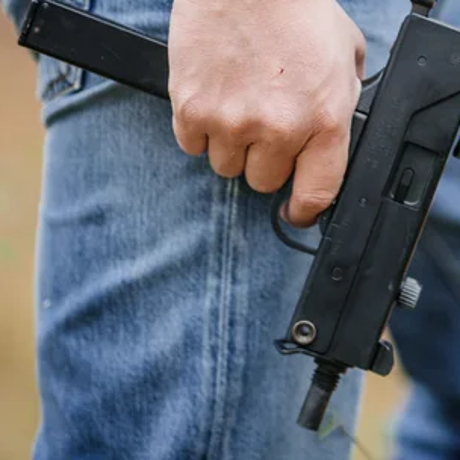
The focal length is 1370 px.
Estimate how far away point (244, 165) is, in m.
0.74
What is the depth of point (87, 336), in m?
0.76
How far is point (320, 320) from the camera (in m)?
0.77
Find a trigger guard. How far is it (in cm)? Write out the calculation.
Pixel: (280, 221)
Endpoints: (276, 192), (304, 253)
Size in the image = sqrt((304 - 276)**2 + (253 - 192)**2) = 67 px
Physical size ~ 3.7 cm
Depth = focal length * physical size / size in the image = 1370 * 3.7 / 67 = 75.7 cm
